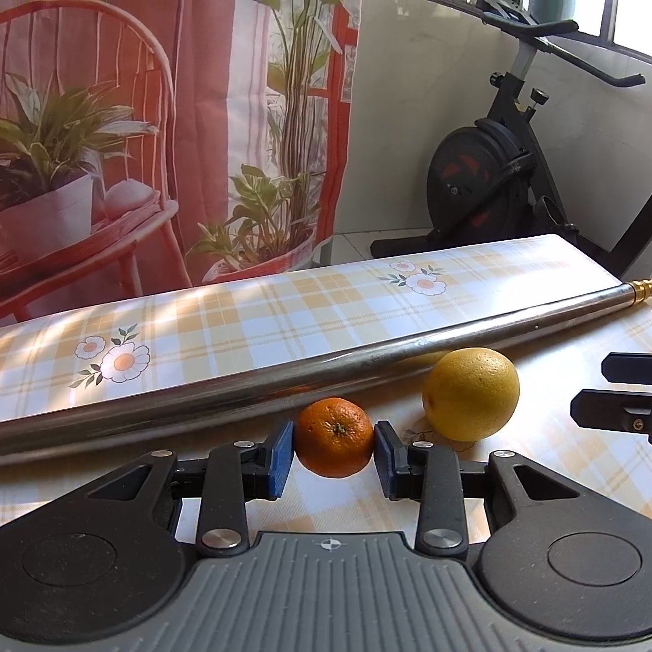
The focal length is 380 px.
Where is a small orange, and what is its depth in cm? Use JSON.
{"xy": [334, 435], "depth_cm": 13.2}
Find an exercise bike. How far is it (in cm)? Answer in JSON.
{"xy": [490, 179], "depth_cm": 98.7}
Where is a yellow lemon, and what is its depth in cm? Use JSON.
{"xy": [470, 392], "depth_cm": 18.6}
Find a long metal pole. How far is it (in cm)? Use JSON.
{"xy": [214, 401], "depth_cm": 19.2}
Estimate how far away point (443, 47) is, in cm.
100.3
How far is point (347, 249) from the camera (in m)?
1.340
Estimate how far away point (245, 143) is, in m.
0.588
